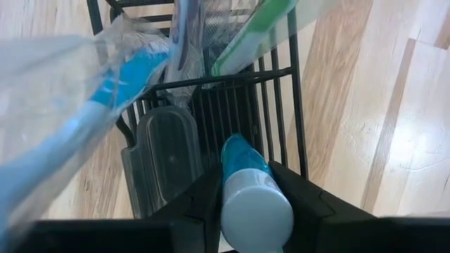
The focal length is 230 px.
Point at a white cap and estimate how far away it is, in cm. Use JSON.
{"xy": [256, 218], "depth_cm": 6.8}
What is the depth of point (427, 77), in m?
0.212
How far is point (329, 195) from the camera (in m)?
0.072
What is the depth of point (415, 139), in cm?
21.9
